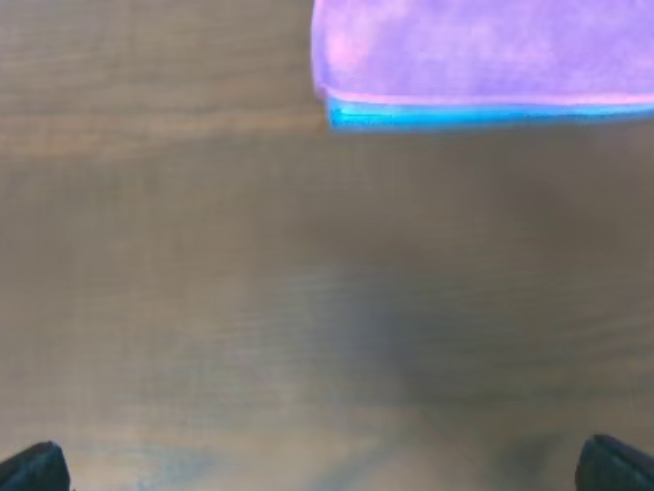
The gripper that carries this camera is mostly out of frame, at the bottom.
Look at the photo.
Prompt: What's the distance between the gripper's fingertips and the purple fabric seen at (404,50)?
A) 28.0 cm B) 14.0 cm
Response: A)

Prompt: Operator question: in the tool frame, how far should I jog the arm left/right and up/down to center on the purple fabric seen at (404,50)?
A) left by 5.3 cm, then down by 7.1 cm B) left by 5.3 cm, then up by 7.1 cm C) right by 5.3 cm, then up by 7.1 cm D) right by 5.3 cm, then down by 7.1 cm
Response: C)

